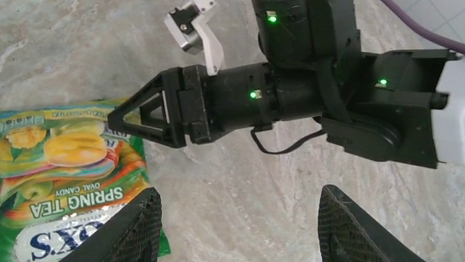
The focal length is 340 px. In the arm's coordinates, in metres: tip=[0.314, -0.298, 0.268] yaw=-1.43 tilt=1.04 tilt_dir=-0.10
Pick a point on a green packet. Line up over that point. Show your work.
Green packet: pixel (58, 198)
Where the gripper would land: (136, 253)
Gap right in the picture ≈ -0.073 m
Gap up in the picture ≈ 0.039 m
Picture right, in the arm's axes = (cos(yaw), sin(yaw)) = (cos(-1.43), sin(-1.43)) = (0.140, -0.990)
Picture up, in the arm's axes = (-sin(yaw), cos(yaw)) = (0.990, 0.140)
Move = gap right · picture right + gap up · picture up = -0.073 · (0.140, -0.990) + 0.039 · (0.990, 0.140) = (0.028, 0.078) m
Goal = tip + move = (0.314, -0.298) + (0.028, 0.078) = (0.342, -0.220) m
Distance to move = √(0.028² + 0.078²) = 0.083 m
Lined up to begin with (within 0.02 m)? 0.083 ≥ 0.02, so no
